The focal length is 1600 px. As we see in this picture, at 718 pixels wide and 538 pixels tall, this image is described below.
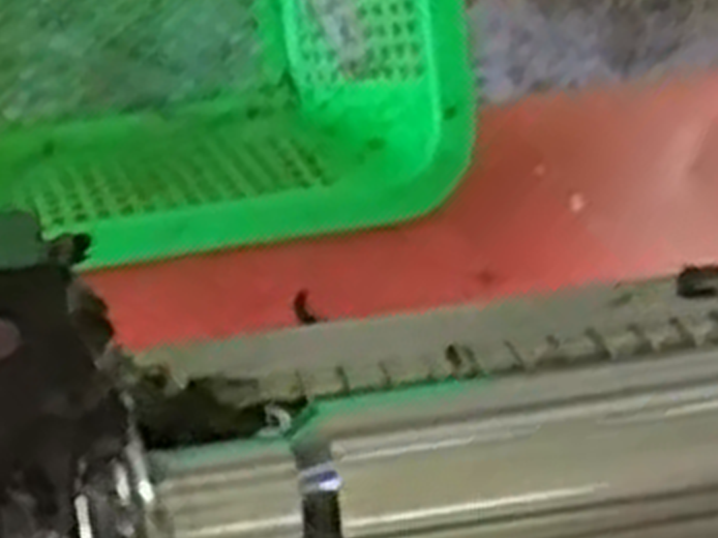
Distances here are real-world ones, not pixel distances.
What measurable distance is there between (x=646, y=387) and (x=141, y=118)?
37.6 centimetres

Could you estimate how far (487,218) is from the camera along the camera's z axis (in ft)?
2.188

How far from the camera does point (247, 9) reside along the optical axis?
0.732 metres

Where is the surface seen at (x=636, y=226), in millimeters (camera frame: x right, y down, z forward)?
(114, -17, 683)

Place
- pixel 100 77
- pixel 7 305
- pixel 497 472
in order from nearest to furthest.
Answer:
pixel 7 305 < pixel 497 472 < pixel 100 77

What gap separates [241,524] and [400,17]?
1.045 feet

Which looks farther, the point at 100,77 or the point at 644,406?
the point at 100,77

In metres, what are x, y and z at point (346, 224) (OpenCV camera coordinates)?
(-0.005, -0.018, 0.646)

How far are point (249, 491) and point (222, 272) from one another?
0.254 m

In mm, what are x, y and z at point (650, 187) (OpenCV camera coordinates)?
(121, -33, 689)

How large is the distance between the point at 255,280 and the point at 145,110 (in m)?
0.131

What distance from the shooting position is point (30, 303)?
289mm

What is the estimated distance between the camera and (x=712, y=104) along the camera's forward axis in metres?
0.709

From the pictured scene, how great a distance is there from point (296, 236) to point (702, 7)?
51.2cm

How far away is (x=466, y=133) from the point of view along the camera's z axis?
0.648 meters

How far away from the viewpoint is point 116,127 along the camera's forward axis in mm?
726

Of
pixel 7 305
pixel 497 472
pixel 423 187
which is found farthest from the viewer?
pixel 423 187

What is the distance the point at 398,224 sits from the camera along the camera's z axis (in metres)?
0.653

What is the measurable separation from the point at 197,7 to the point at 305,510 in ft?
1.271

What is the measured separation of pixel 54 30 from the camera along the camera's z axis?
28.16 inches

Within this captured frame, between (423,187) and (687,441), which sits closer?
(687,441)

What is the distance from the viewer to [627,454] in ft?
1.326

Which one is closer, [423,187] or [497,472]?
[497,472]
